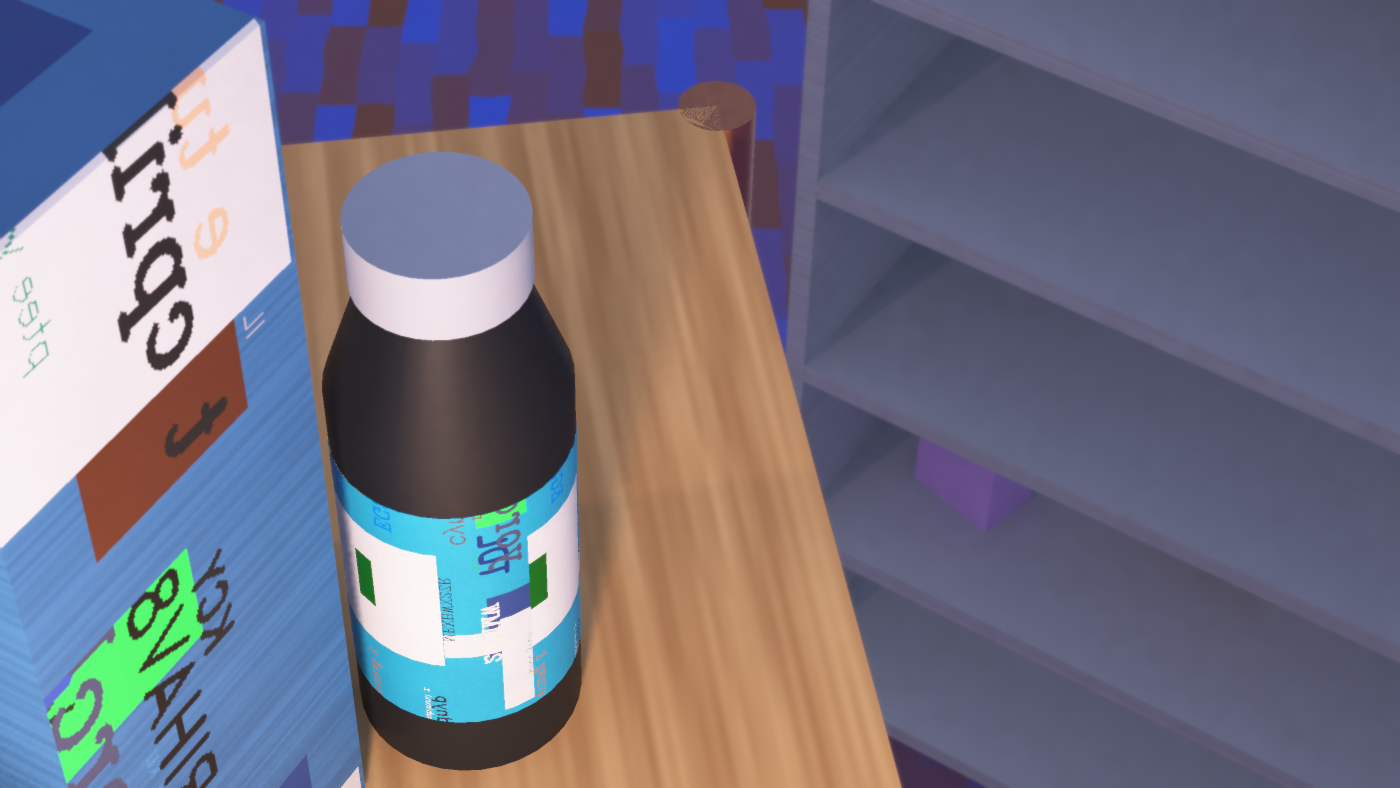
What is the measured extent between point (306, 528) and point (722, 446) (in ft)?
0.462

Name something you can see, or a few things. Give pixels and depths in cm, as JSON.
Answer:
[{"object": "bottle", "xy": [454, 466], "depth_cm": 39.8}]

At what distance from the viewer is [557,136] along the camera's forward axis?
0.584 metres

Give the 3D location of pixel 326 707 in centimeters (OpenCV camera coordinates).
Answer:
(-6.4, 5.4, 42.5)

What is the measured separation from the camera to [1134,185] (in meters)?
1.609

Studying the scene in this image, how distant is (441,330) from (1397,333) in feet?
4.027

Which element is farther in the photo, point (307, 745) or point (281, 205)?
point (307, 745)

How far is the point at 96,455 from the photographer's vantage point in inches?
13.00

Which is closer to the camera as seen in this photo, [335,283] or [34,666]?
[34,666]

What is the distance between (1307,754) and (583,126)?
125.6 cm

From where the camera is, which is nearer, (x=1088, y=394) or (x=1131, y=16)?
(x=1131, y=16)

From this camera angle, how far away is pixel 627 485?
1.666ft

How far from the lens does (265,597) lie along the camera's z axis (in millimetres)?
389

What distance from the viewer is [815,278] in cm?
167.6

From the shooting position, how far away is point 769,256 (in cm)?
233.5

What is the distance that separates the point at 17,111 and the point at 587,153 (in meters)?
0.276

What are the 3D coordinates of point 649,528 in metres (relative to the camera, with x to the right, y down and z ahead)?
(-0.010, 0.027, 0.500)

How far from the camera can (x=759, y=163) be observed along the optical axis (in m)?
2.428
